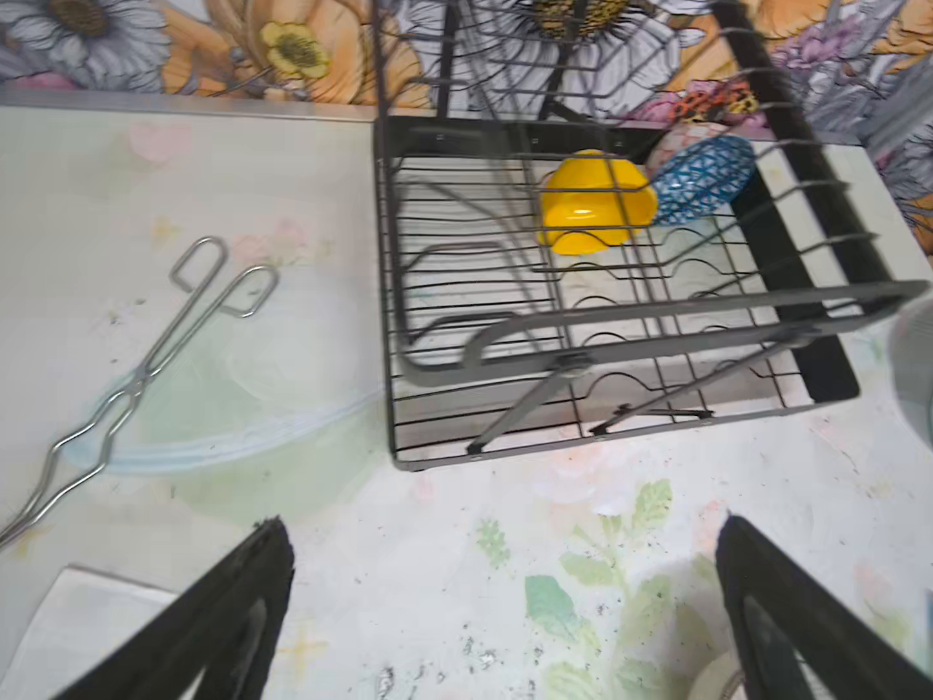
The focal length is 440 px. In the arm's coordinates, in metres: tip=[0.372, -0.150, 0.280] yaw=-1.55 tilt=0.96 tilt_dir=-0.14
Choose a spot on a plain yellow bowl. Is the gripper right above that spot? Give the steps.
Plain yellow bowl: pixel (597, 174)
Where the gripper would land: (424, 544)
Offset right in the image ≈ 0.115 m
Offset up in the image ≈ 0.255 m
Image right, in the arm's axes = (cos(yaw), sin(yaw)) = (cos(-1.55), sin(-1.55)) = (0.021, -1.000)
Image up, in the arm's axes = (-sin(yaw), cos(yaw)) = (1.000, 0.021)
Move = offset right · image right + offset up · image up = 0.115 · (0.021, -1.000) + 0.255 · (1.000, 0.021) = (0.257, -0.110) m
Goal = tip + move = (0.372, -0.150) + (0.257, -0.110) = (0.629, -0.260) m
Distance to move = √(0.257² + (-0.110)²) = 0.280 m
Lined up (within 0.02 m)? 0.280 ≥ 0.02, so no
